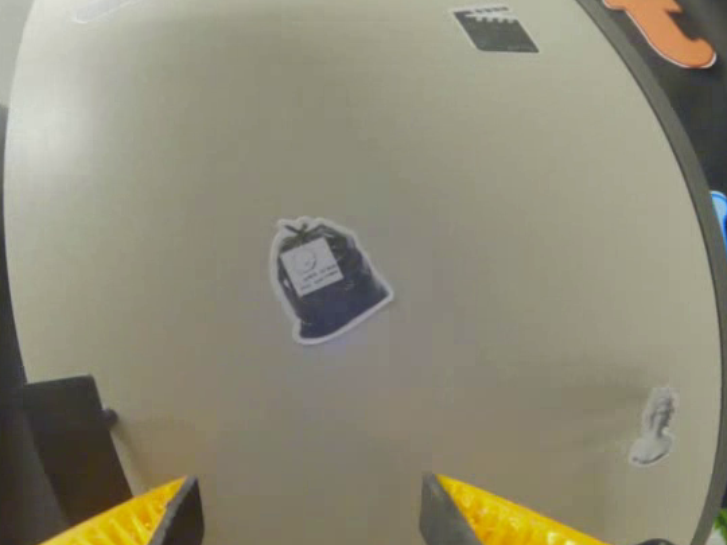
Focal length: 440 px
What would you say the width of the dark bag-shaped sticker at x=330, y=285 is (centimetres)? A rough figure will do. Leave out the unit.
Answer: 4
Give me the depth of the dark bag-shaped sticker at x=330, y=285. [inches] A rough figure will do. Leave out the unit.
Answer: 7
